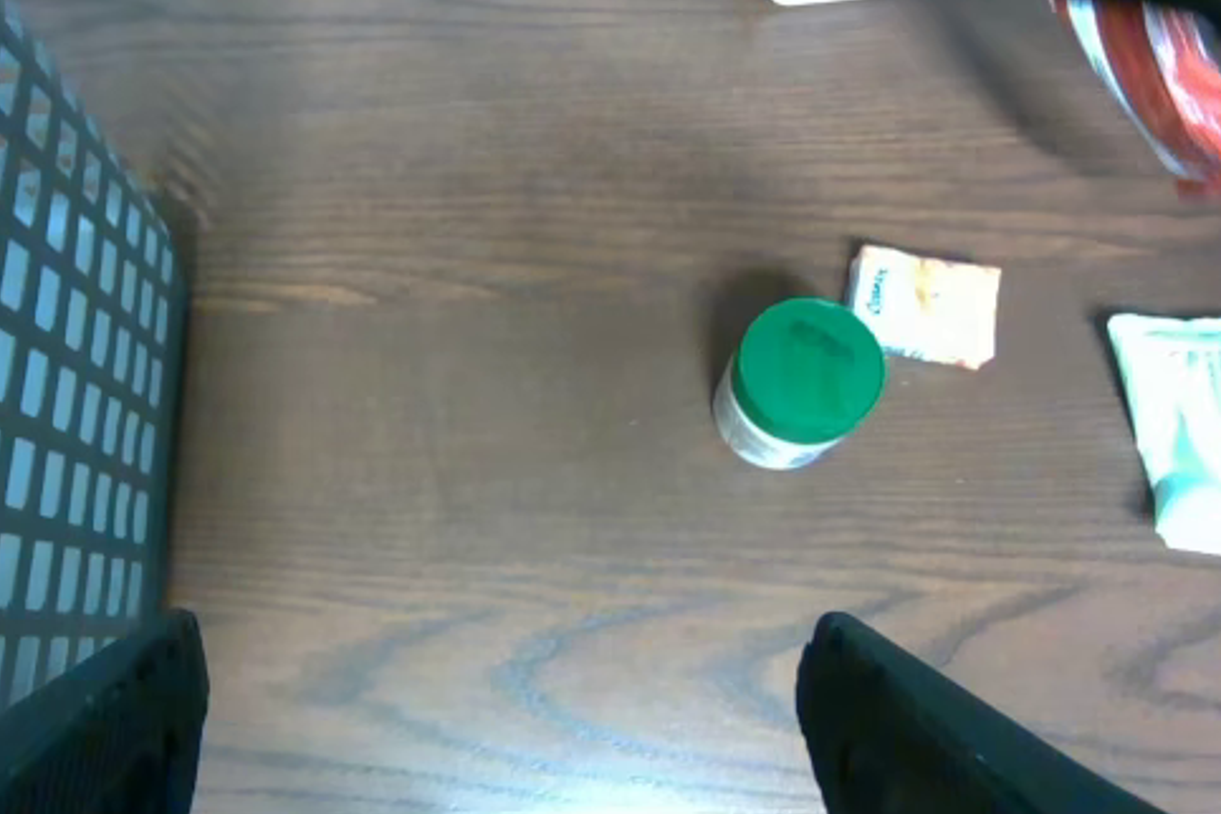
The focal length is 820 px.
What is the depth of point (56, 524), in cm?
33.3
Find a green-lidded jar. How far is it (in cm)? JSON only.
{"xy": [802, 382], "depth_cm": 37.1}
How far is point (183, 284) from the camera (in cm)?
49.3
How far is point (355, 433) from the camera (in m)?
0.47
